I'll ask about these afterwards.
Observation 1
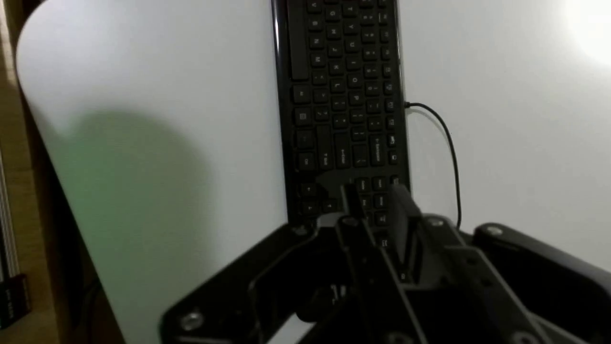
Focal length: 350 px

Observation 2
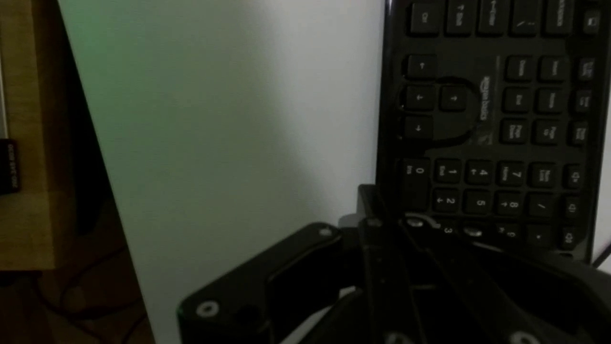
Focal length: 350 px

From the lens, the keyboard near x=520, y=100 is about 21 cm away.
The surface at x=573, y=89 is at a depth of 21 cm.
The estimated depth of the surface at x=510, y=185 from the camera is 22 cm.
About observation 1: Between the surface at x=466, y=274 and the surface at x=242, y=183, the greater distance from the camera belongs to the surface at x=242, y=183.
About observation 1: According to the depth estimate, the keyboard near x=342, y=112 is 37 cm from the camera.
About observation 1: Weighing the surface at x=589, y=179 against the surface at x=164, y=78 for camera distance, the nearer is the surface at x=164, y=78.
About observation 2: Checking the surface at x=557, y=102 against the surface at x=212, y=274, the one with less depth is the surface at x=557, y=102.
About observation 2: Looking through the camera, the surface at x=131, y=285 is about 101 cm away.
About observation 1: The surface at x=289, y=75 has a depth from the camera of 37 cm.
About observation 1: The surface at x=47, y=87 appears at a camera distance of 33 cm.
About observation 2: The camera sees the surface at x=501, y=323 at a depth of 7 cm.
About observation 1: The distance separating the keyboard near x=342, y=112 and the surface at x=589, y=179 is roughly 34 cm.
